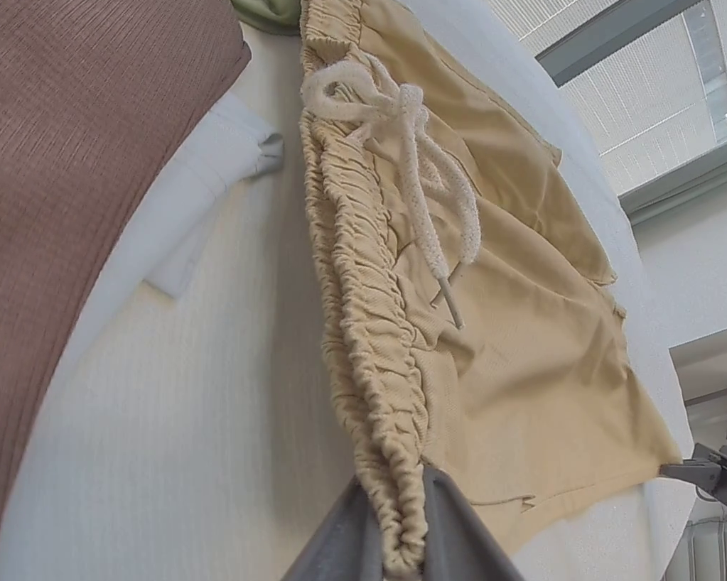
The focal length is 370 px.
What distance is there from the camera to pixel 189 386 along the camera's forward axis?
10.2 cm

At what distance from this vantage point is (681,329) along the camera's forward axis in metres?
1.409

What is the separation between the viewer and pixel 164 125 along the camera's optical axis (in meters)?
0.103

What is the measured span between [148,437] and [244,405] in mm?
31

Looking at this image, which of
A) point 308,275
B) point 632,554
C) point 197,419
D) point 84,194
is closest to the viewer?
point 84,194

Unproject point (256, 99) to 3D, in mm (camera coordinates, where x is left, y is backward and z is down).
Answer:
(50, -152, -86)

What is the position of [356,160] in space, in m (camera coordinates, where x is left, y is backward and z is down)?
(0.003, -0.122, -0.045)

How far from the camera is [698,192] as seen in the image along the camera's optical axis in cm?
132.4

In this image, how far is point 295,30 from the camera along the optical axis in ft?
0.623

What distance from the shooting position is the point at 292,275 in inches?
5.58

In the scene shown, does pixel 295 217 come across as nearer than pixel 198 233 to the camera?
No

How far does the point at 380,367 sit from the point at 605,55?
59.91 inches

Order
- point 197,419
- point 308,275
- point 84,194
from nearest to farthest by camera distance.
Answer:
1. point 84,194
2. point 197,419
3. point 308,275

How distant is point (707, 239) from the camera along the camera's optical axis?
1334 mm

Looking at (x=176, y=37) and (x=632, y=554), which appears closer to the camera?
(x=176, y=37)

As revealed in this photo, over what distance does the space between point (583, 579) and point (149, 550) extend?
0.294 meters

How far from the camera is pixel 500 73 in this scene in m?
0.502

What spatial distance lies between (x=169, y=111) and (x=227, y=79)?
0.042 meters

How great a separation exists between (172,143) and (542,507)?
25.8cm

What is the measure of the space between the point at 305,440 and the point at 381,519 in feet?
0.192

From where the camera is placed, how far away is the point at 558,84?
112.0 cm

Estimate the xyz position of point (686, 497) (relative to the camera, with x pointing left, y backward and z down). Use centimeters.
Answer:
(-68.3, -54.6, 45.7)

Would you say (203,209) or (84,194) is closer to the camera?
(84,194)
